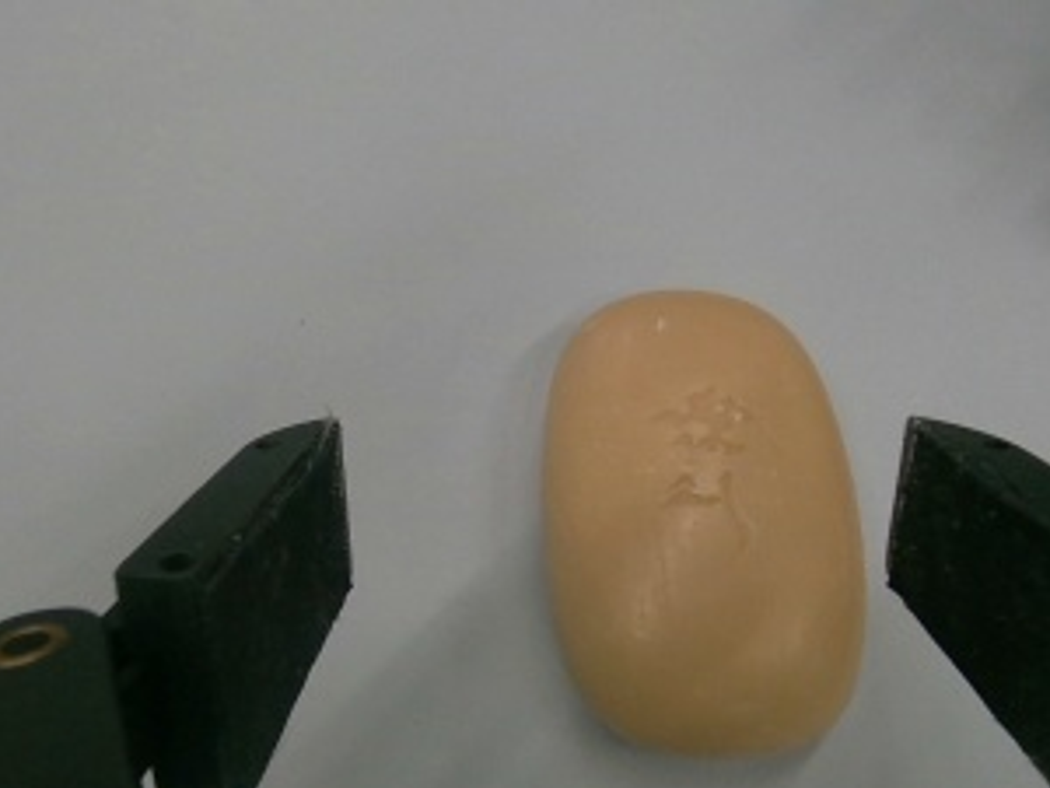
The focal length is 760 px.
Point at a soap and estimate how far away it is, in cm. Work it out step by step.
Position in the image: (708, 527)
Endpoints: (686, 293), (719, 754)
Size in the image = sqrt((719 - 686)**2 + (754 - 293)**2) = 462 px
Real size ~ 8.6 cm
Distance = focal length * real size / size in the image = 760 * 8.6 / 462 = 14.1 cm
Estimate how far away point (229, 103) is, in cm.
21.2
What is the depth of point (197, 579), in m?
0.065
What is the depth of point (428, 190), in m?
0.198
